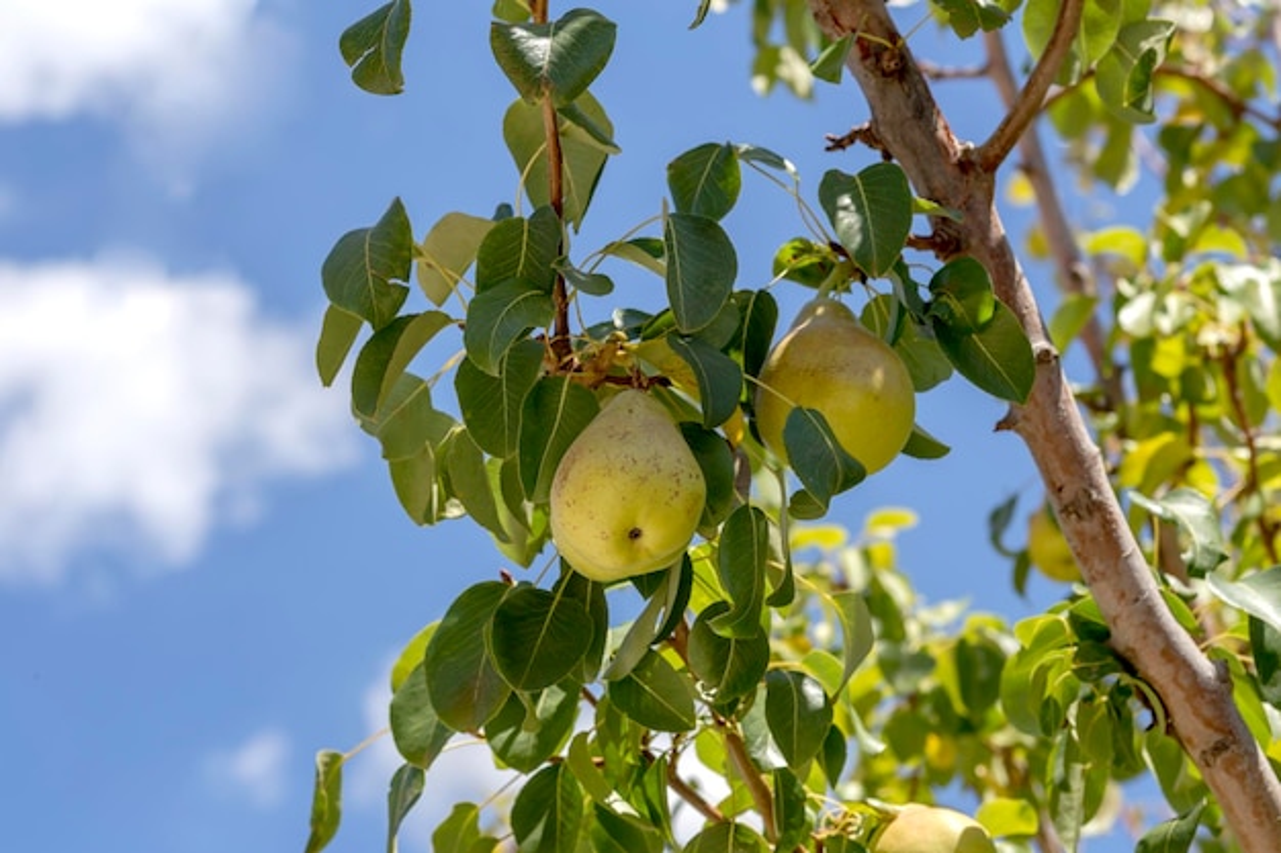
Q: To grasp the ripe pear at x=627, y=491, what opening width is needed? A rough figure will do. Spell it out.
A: Six centimetres
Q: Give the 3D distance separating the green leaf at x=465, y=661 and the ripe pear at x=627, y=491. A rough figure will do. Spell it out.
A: Sixteen centimetres
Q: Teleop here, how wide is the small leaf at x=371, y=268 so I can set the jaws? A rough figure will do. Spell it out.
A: Four centimetres
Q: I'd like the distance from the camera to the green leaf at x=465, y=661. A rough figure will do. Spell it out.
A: One hundred twenty-five centimetres
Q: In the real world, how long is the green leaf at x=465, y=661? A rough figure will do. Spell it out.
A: Seven centimetres
